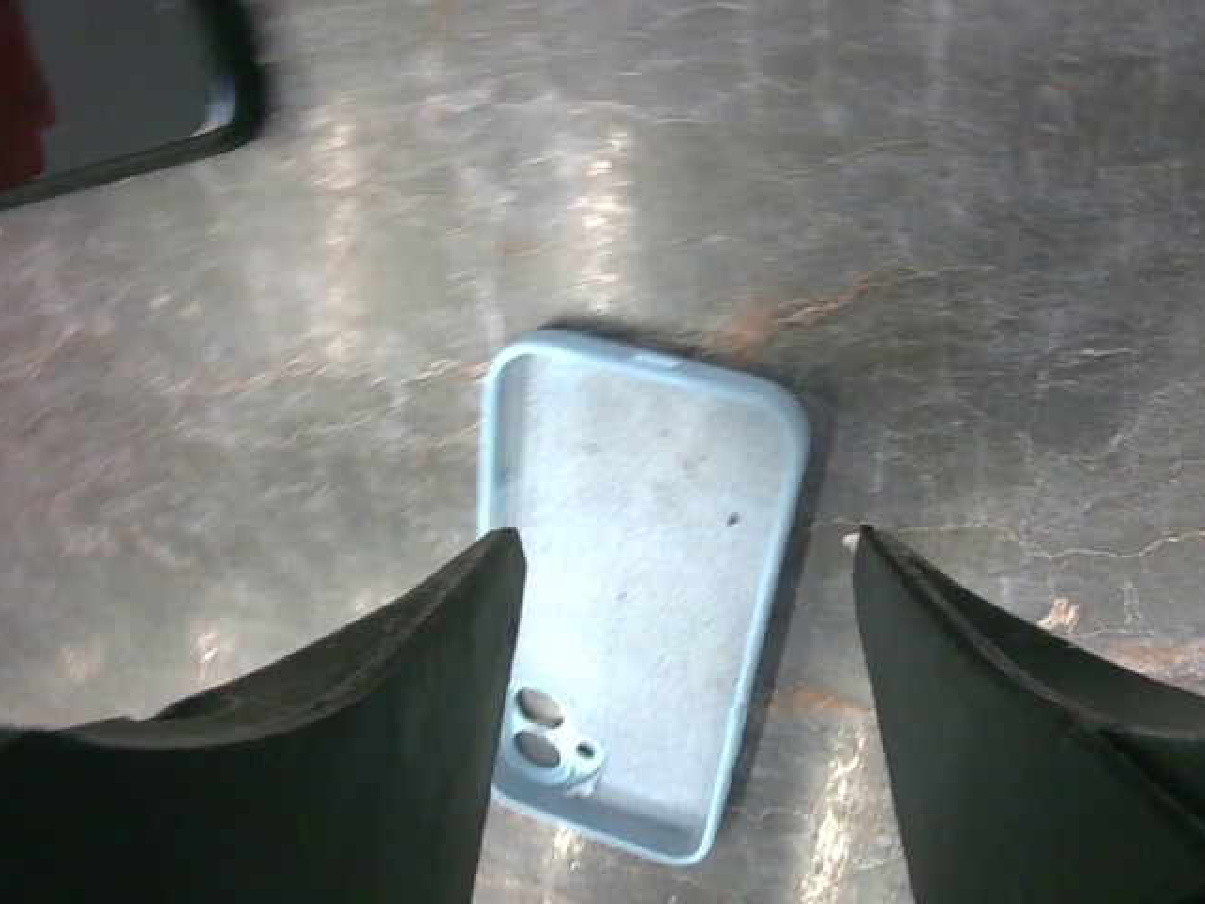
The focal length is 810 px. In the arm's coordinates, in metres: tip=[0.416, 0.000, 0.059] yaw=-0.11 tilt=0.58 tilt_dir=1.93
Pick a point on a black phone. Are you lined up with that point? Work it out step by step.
Black phone: pixel (66, 93)
Where the gripper would land: (744, 463)
Error right in the picture ≈ -0.169 m
Error up in the picture ≈ 0.083 m
Picture right, in the arm's axes = (cos(yaw), sin(yaw)) = (cos(-0.11), sin(-0.11)) = (0.994, -0.110)
Picture up, in the arm's axes = (-sin(yaw), cos(yaw)) = (0.110, 0.994)
Move = error right · picture right + error up · picture up = -0.169 · (0.994, -0.110) + 0.083 · (0.110, 0.994) = (-0.159, 0.101) m
Goal = tip + move = (0.416, 0.000) + (-0.159, 0.101) = (0.257, 0.101) m
Distance to move = √((-0.159)² + 0.101²) = 0.188 m
Lined up (within 0.02 m)? 0.188 ≥ 0.02, so no
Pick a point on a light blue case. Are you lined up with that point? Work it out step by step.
Light blue case: pixel (644, 443)
Where the gripper would land: (744, 463)
Error right in the picture ≈ -0.024 m
Error up in the picture ≈ 0.002 m
Picture right, in the arm's axes = (cos(yaw), sin(yaw)) = (cos(-0.11), sin(-0.11)) = (0.994, -0.110)
Picture up, in the arm's axes = (-sin(yaw), cos(yaw)) = (0.110, 0.994)
Move = error right · picture right + error up · picture up = -0.024 · (0.994, -0.110) + 0.002 · (0.110, 0.994) = (-0.024, 0.005) m
Goal = tip + move = (0.416, 0.000) + (-0.024, 0.005) = (0.392, 0.005) m
Distance to move = √((-0.024)² + 0.005²) = 0.025 m
Lined up (within 0.02 m)? 0.025 ≥ 0.02, so no
